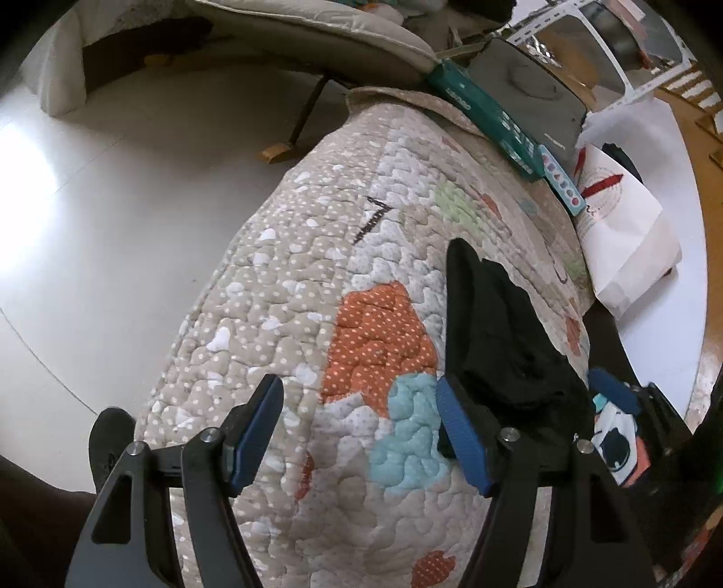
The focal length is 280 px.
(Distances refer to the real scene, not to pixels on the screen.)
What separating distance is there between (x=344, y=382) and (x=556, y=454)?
117 mm

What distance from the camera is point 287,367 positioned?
0.150m

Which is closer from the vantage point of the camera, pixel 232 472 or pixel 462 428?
pixel 232 472

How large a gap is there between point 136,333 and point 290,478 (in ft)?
1.321

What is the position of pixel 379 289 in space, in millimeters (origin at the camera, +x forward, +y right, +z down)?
(197, 14, -11)

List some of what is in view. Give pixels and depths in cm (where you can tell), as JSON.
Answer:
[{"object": "patterned quilt", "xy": [316, 281], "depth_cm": 18.5}, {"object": "pants", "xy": [497, 335]}]

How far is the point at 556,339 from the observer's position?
39.6 centimetres

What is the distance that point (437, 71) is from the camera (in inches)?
15.05

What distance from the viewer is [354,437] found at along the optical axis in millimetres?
144

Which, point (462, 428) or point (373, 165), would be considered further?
point (373, 165)

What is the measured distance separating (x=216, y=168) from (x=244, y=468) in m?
0.674

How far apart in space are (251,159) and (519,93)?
0.774 meters

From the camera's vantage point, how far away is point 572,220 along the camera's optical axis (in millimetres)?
600

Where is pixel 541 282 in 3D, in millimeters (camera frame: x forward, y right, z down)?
(396, 306, -39)

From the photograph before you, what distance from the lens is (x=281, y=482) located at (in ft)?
0.382

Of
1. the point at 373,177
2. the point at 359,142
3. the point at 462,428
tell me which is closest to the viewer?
the point at 462,428

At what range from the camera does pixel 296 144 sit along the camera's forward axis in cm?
59.8

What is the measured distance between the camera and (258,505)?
106 mm
